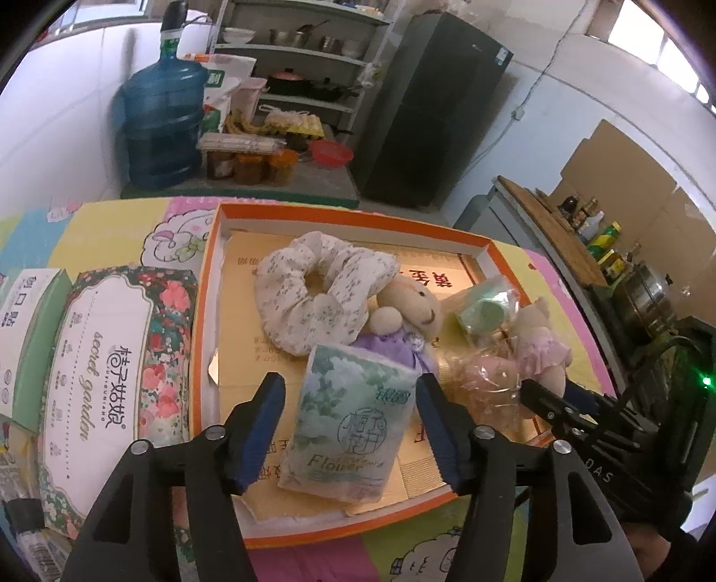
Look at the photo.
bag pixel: (486, 309)
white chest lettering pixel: Not in this picture
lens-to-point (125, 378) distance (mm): 82
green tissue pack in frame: 1
